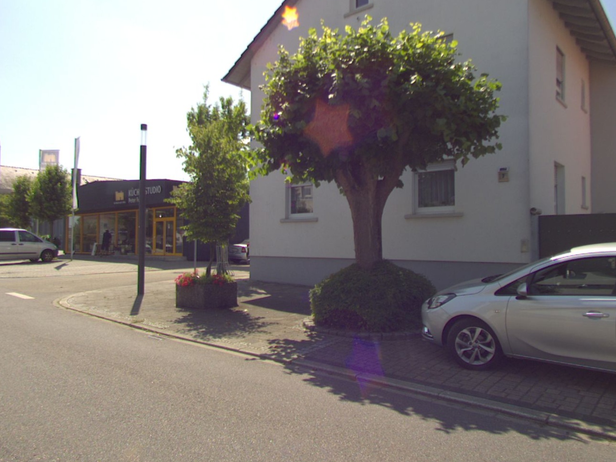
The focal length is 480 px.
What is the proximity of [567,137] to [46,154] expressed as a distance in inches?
1153

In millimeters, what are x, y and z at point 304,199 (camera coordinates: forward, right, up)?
(14078, -101, 905)

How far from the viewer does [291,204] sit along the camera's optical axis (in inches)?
560

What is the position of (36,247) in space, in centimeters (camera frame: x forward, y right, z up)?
(2567, -1493, -90)

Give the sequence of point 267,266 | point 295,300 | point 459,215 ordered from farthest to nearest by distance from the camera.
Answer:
point 267,266
point 295,300
point 459,215

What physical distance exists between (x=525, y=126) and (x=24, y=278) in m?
19.0

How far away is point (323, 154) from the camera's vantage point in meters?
8.11

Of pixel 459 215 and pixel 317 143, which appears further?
pixel 459 215

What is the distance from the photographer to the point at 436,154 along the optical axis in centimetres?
788

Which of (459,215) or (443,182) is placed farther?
(443,182)

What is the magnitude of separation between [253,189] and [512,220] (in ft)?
25.4

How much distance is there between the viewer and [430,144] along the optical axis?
27.0 feet

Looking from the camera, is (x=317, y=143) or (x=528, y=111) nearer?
(x=317, y=143)

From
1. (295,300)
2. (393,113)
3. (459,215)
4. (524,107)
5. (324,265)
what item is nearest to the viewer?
(393,113)

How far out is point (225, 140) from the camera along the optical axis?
10.3 m

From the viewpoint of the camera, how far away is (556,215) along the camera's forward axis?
11.3 m

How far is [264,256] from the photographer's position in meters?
14.6

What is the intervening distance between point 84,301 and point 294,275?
5.65 metres

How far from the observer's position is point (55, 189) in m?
28.3

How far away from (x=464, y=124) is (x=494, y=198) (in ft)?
10.9

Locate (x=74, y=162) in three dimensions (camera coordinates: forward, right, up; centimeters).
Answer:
(2691, -1344, 382)

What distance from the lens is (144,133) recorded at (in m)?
12.8

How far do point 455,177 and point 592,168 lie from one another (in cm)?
648
